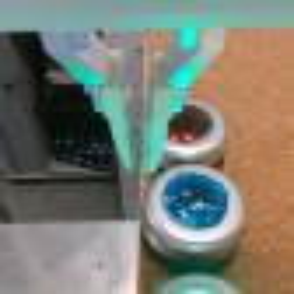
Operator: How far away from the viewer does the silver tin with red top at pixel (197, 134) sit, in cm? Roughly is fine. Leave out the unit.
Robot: 28
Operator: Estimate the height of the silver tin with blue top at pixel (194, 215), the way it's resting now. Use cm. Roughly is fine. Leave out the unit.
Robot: 4
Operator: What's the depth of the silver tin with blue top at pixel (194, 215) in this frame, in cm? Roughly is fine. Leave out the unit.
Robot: 23
